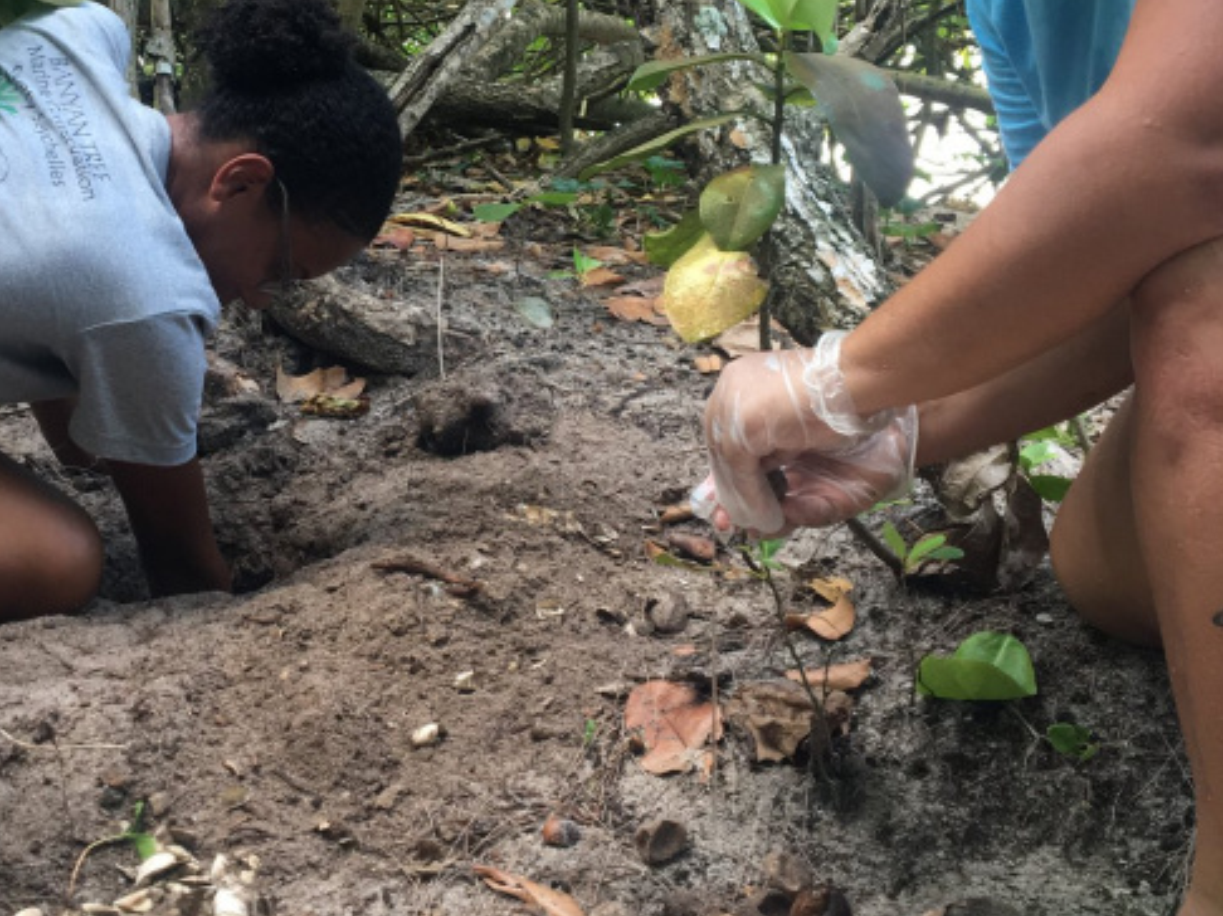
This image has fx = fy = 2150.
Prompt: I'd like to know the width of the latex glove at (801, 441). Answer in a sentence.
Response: A grasp on the latex glove at (801, 441) requires a jaw opening of about 0.12 m.

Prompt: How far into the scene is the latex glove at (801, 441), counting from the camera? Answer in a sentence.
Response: From the viewpoint of this photo, the latex glove at (801, 441) is 1.25 m away.

